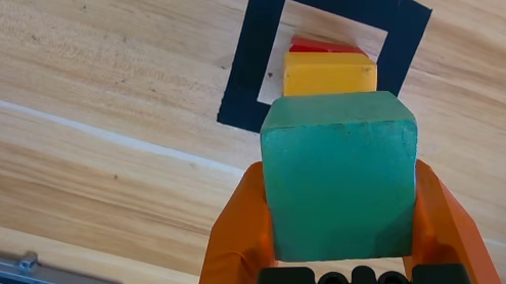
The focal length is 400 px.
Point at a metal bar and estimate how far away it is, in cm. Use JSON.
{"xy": [46, 275], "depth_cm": 27.9}
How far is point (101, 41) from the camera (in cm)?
23.4
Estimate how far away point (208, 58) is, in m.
0.239
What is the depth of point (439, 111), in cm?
25.3
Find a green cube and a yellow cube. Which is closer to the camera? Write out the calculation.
Green cube: at (339, 174), depth: about 11.3 cm
Yellow cube: at (330, 75), depth: about 16.2 cm
Compare the depths: 11.3 < 16.2
Closer to the camera: green cube
